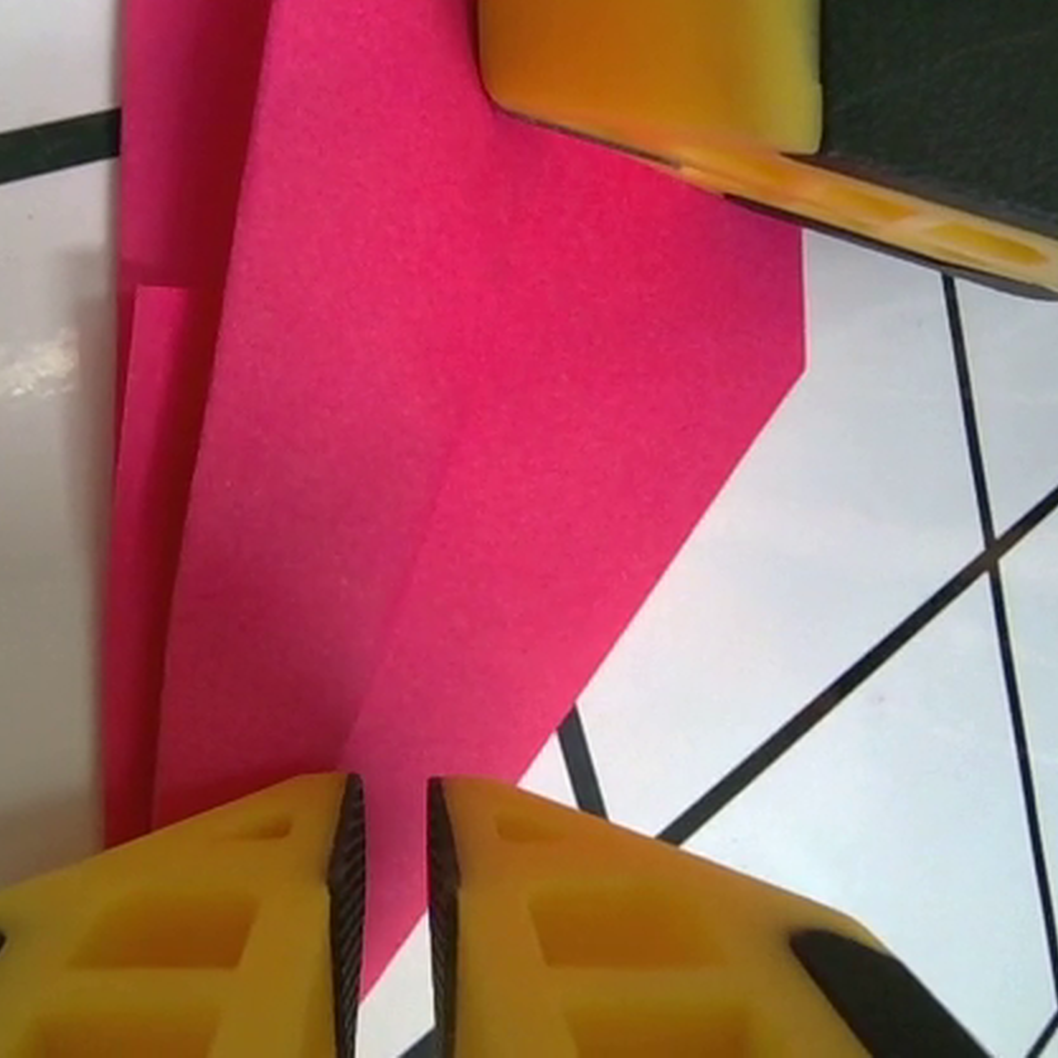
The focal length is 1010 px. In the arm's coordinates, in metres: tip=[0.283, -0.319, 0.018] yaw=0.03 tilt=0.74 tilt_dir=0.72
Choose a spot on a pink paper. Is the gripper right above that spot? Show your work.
Pink paper: at (506, 348)
Where the gripper would land: (348, 795)
Error right in the picture ≈ 0.019 m
Error up in the picture ≈ 0.045 m
Picture right, in the arm's axes = (cos(yaw), sin(yaw)) = (cos(0.03), sin(0.03)) = (1.000, 0.030)
Picture up, in the arm's axes = (-sin(yaw), cos(yaw)) = (-0.030, 1.000)
Move = error right * picture right + error up * picture up = 0.019 * (1.000, 0.030) + 0.045 * (-0.030, 1.000) = (0.018, 0.046) m
New position = tip + move = (0.283, -0.319) + (0.018, 0.046) = (0.301, -0.273) m
Distance to move = sqrt(0.018^2 + 0.046^2) = 0.049 m
Lined up (within 0.02 m)? 0.049 >= 0.02, so no
